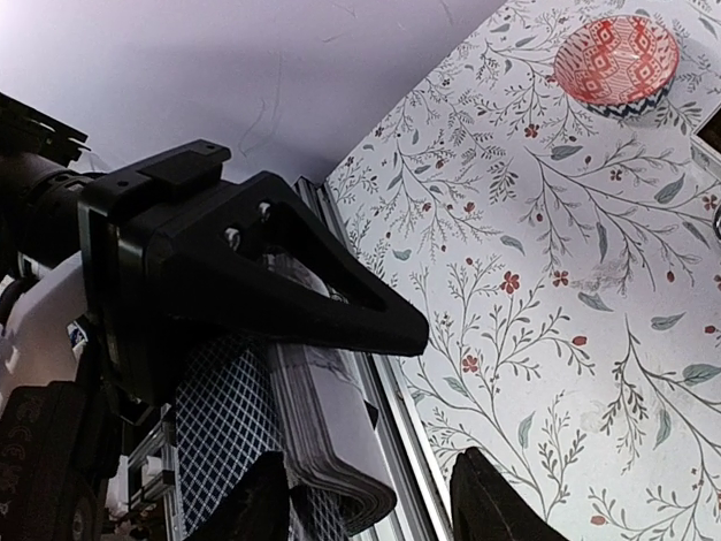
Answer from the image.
**distance from camera to the spot at [520, 23]?
[a] 1862 millimetres
[b] 1136 millimetres
[c] 423 millimetres
[d] 694 millimetres**
c

**please estimate depth for the spot at [587, 211]
[a] 69 millimetres
[b] 141 millimetres
[c] 288 millimetres
[d] 34 millimetres**
c

**Find the distance between the spot at [442, 159] and the spot at [130, 351].
[a] 402 millimetres
[b] 267 millimetres
[c] 605 millimetres**
a

**I need to know: is the spot at [551, 374] over 400 millimetres from the camera?
[a] Yes
[b] No**
b

**If you stretched a string from the spot at [474, 129] straight to the spot at [689, 433], how long would it be?
[a] 368 millimetres
[b] 682 millimetres
[c] 199 millimetres**
a

**i need the depth for the spot at [689, 433]
[a] 114 millimetres
[b] 174 millimetres
[c] 74 millimetres
[d] 267 millimetres**
b

**Please estimate how far the spot at [520, 23] lies from the spot at [551, 374].
[a] 243 millimetres
[b] 444 millimetres**
b

